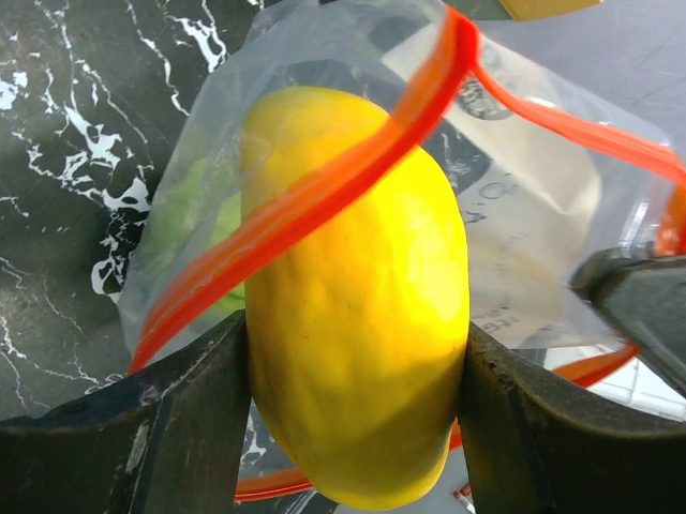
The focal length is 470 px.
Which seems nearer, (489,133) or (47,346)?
(489,133)

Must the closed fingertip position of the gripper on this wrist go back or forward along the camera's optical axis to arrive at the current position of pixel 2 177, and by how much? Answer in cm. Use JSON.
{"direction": "forward", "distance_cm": 9.3}

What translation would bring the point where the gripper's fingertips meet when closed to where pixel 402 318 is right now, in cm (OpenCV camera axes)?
(1.0, -0.6, -4.6)

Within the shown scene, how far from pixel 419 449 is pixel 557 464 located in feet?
0.187

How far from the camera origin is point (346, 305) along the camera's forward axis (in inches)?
4.08

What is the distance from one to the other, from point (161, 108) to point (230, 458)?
25.1 cm

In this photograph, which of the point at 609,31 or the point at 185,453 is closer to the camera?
the point at 185,453

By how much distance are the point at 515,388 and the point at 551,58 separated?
2.083 ft

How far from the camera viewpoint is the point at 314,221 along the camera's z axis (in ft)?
0.330

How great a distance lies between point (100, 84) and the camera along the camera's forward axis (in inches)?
10.73

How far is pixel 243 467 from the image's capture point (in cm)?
38.4

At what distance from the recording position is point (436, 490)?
0.661 meters

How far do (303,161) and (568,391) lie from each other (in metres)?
0.072

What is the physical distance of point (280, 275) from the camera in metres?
0.108

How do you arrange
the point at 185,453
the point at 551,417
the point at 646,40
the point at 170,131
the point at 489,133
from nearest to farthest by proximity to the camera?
the point at 551,417 < the point at 185,453 < the point at 489,133 < the point at 170,131 < the point at 646,40

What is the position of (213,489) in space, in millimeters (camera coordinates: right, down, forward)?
(-29, 53, 104)

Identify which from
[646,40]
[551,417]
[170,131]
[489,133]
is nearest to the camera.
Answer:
[551,417]

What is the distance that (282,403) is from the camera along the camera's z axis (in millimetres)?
117

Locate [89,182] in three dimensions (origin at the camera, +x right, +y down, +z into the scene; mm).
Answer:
(-147, -43, 274)

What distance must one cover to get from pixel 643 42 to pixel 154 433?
25.78 inches

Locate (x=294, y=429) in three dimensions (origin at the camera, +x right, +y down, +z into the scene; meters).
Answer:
(-0.012, 0.044, 0.118)

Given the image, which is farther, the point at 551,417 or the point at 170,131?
the point at 170,131

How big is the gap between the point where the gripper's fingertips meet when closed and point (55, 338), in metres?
0.208

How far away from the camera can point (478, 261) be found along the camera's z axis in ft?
0.423

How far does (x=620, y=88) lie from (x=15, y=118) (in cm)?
62.3

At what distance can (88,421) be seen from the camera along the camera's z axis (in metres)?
0.060

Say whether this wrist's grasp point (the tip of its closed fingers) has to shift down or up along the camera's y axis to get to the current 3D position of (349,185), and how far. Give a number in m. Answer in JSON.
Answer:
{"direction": "up", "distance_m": 0.035}
